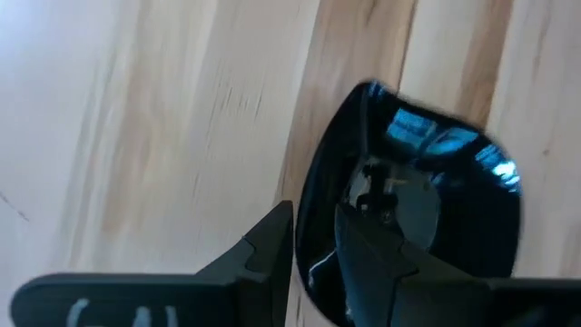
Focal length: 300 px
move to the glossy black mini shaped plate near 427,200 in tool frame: right: 4.4cm / up: 0.2cm / forward: 1.0cm
